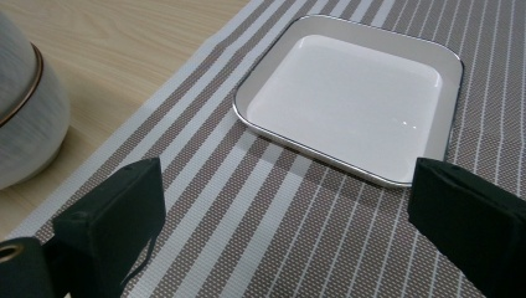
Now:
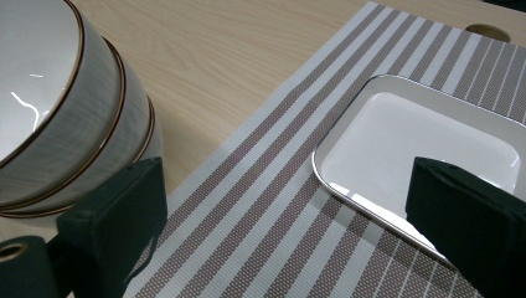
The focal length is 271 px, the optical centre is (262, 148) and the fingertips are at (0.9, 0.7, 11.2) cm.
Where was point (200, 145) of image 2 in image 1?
[121, 108]
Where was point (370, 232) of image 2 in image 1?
[298, 165]
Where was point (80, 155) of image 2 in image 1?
out of view
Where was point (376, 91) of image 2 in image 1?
[303, 34]
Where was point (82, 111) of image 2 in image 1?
out of view
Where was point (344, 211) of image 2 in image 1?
[271, 149]
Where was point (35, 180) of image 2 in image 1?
out of view
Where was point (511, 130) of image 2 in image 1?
[433, 53]
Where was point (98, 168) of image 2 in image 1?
out of view
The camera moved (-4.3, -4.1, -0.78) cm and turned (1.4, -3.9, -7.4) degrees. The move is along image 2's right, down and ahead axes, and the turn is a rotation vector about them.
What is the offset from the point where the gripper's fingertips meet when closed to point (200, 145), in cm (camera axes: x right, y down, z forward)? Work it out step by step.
Same point in image 1: (121, 108)
Lens distortion: small
With the camera's turn undone = (121, 108) rotated by (-1.4, 3.9, 7.4) degrees = (150, 100)
Parallax in x = 150 − 200 = -50 px
Pixels from centre = 150 − 262 = -112 px
Depth = (focal length × move right − pixels from centre × move ahead) / parallax = (271 × (-4.3) − (-112) × (-0.78)) / (-50) = (-1165.3 − 87.36) / (-50) = -1252.66 / (-50) = 25.1 cm
Right of the camera = (x − centre x) × depth / focal length = (200 − 262) × 25.1 / 271 = -5.7 cm
Down from the camera = (y − centre y) × depth / focal length = (145 − 148) × 25.1 / 271 = -0.3 cm
From the fingertips = (right, down, depth) − fingertips = (-5.7, -0.3, 25.1) − (0.9, 0.7, 11.2) = (-6.6, -1.0, 13.9) cm
Is that point where the fingertips would close? no
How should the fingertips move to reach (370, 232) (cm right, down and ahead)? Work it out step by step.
Same point in image 1: (298, 165)
Lens distortion: small
With the camera's turn undone = (298, 165) rotated by (-1.4, 3.9, 7.4) degrees = (314, 178)
Parallax in x = 314 − 370 = -56 px
Pixels from centre = 314 − 262 = 52 px
Depth = (focal length × move right − pixels from centre × move ahead) / parallax = (271 × (-4.3) − 52 × (-0.78)) / (-56) = (-1165.3 − (-40.56)) / (-56) = -1124.74 / (-56) = 20.1 cm
Right of the camera = (x − centre x) × depth / focal length = (370 − 262) × 20.1 / 271 = 8.0 cm
Down from the camera = (y − centre y) × depth / focal length = (232 − 148) × 20.1 / 271 = 6.2 cm
From the fingertips = (right, down, depth) − fingertips = (8.0, 6.2, 20.1) − (0.9, 0.7, 11.2) = (7.1, 5.5, 8.9) cm
Is that point where the fingertips would close? no
